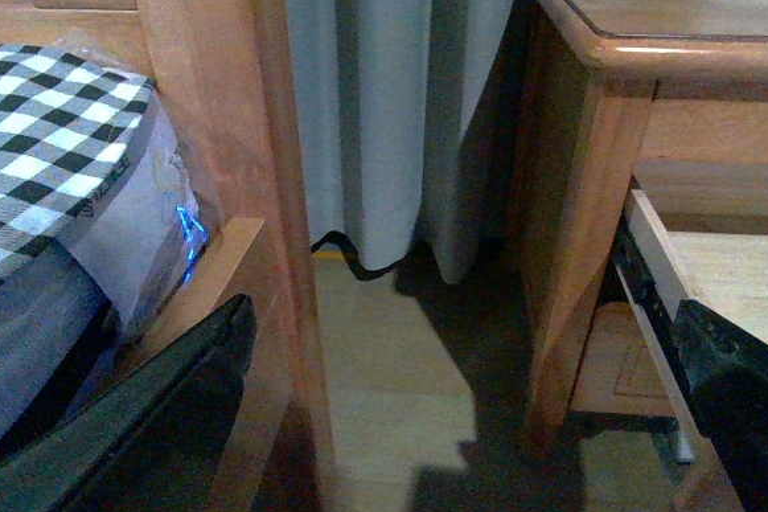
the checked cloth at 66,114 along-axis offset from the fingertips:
14.8 cm
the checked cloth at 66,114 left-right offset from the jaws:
left: 16.5 cm
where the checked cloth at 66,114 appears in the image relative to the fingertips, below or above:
above
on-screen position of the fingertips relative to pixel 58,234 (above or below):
below
